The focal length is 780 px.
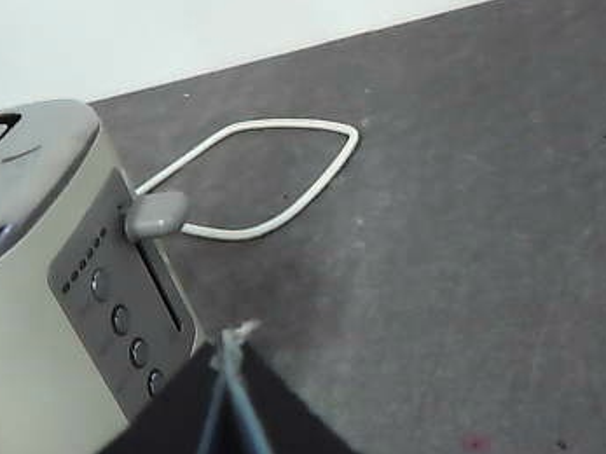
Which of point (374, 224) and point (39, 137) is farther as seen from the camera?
point (374, 224)

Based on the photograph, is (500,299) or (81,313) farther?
(500,299)

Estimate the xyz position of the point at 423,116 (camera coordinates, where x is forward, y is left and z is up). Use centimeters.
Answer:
(63.1, -9.5, 8.8)

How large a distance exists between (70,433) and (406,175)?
1.048 ft

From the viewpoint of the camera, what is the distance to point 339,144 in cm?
63.4

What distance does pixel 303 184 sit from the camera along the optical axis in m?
0.60

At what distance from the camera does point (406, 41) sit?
2.481ft

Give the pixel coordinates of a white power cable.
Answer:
(323, 177)

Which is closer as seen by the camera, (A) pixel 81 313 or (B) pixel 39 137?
(A) pixel 81 313

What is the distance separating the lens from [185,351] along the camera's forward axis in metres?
0.41

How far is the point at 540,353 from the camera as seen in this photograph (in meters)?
0.40

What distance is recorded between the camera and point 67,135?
0.35m

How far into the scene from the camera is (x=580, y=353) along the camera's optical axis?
397mm

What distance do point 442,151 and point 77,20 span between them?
45.5 cm

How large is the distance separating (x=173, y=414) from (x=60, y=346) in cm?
23.4

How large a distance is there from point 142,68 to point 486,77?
39.0 centimetres

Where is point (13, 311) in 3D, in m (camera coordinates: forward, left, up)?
(0.299, 0.112, -0.033)

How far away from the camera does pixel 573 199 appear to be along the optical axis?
1.612 ft
